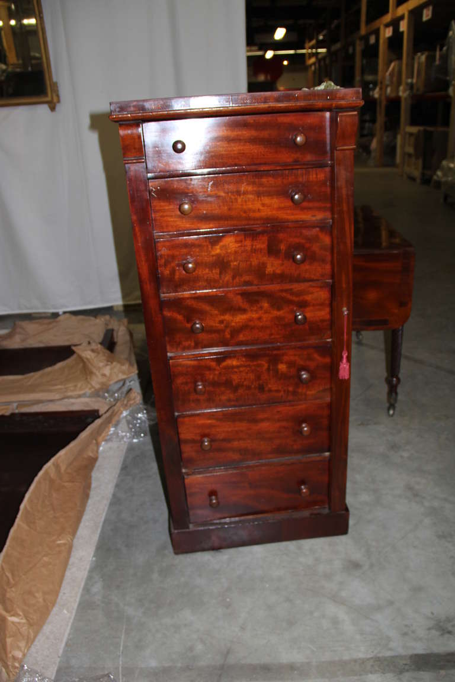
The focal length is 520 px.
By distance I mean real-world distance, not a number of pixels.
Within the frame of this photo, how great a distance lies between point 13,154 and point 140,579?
273 cm

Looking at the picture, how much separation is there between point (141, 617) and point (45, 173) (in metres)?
2.74

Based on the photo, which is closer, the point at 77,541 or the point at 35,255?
the point at 77,541

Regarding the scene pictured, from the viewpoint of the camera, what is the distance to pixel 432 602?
138 centimetres

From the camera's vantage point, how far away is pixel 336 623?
4.40ft

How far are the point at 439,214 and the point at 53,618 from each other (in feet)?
17.7

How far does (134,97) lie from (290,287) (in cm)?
235

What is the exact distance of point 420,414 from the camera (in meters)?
2.23

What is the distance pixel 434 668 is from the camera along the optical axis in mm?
1218

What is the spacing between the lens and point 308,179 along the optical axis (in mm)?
1255

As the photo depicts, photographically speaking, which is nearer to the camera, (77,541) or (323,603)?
(323,603)

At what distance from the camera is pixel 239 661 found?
1.26 m

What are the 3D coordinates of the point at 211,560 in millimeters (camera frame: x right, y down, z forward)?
(-49, 657, 1563)

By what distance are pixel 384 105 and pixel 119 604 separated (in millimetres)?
8645

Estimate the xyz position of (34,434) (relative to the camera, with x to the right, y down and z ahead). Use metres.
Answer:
(-0.80, 0.39, 2.16)

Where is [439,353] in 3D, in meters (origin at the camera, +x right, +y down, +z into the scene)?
(1.11, 0.07, 2.73)

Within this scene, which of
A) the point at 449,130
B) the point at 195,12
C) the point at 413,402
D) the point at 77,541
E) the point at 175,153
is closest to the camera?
the point at 175,153

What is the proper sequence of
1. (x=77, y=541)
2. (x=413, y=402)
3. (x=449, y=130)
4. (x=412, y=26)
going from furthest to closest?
(x=412, y=26) > (x=449, y=130) > (x=413, y=402) > (x=77, y=541)

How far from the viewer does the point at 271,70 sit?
11.3 m

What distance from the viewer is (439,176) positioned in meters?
6.11

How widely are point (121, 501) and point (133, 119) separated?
126 centimetres

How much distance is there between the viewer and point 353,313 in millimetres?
1920

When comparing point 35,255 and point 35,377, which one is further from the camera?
point 35,255
